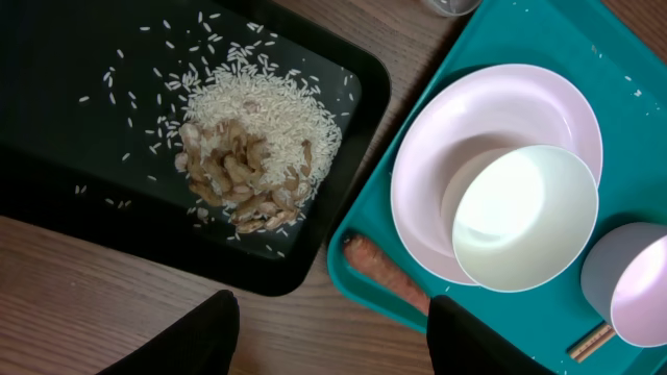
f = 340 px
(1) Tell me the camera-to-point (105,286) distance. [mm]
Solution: 272 millimeters
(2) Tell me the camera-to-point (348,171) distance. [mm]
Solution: 250 millimeters
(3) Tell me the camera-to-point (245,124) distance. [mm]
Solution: 240 millimeters
